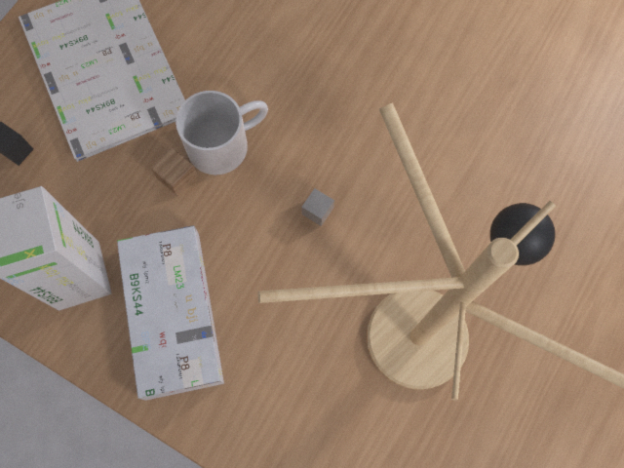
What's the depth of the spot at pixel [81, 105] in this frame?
90.4 centimeters.
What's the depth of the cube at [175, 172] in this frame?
84.7 centimeters.
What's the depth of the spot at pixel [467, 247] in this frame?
86.0 centimeters.
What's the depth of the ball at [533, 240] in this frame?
59.4 centimeters.
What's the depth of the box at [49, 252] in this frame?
65.3 centimeters.
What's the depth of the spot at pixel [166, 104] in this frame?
90.5 centimeters.
